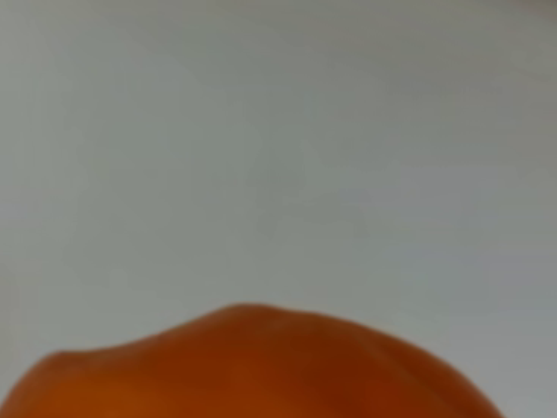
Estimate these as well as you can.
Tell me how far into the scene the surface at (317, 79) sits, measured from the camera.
0.256 metres
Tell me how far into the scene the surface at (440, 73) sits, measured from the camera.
0.260 metres
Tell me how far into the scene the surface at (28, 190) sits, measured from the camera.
0.247 metres
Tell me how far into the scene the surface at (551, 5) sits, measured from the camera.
0.263 metres
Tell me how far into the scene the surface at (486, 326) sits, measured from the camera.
0.266 metres
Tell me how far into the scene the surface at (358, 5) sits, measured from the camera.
0.256 metres
